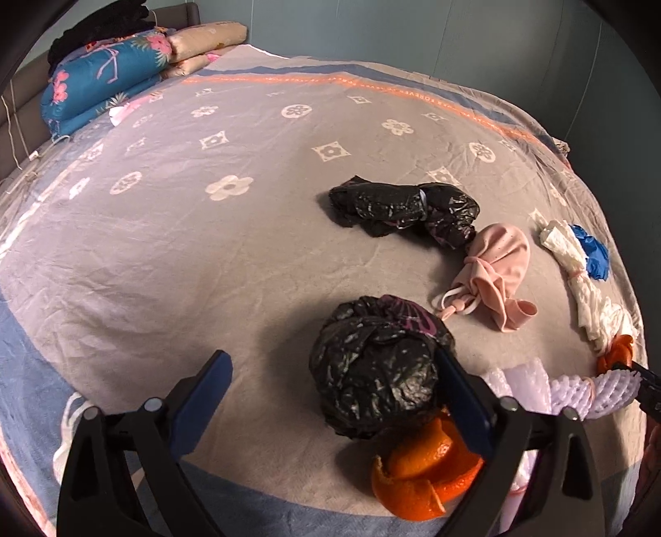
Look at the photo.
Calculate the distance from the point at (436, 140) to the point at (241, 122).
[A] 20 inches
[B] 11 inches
[B]

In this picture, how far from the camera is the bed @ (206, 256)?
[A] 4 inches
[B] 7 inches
[B]

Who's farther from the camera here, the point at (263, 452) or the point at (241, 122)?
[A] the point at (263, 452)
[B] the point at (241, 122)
[B]

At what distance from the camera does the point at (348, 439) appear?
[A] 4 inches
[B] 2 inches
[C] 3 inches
[A]

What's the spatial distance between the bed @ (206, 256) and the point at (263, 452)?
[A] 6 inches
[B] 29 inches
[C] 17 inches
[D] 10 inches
[A]

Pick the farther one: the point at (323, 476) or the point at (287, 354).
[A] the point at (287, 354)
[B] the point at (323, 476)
[A]

